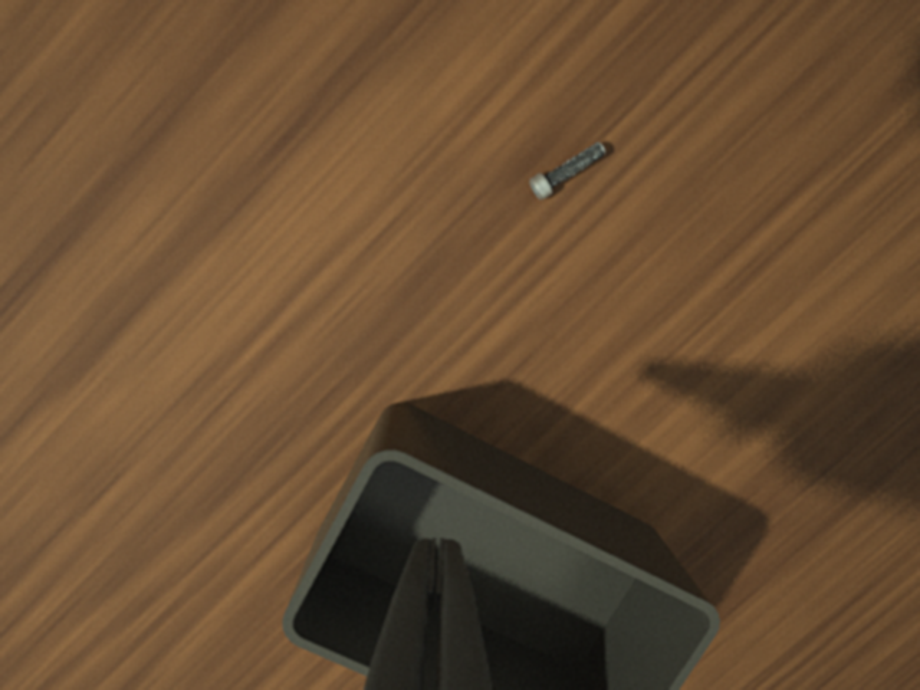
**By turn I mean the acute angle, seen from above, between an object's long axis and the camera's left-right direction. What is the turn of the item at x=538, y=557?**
28°

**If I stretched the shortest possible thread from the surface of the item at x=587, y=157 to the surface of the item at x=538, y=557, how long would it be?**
96 millimeters

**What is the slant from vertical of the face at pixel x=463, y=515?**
90°

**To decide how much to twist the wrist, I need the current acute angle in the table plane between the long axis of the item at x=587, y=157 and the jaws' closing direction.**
33°

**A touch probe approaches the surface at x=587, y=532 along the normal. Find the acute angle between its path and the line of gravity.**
90°

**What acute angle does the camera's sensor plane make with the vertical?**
79°

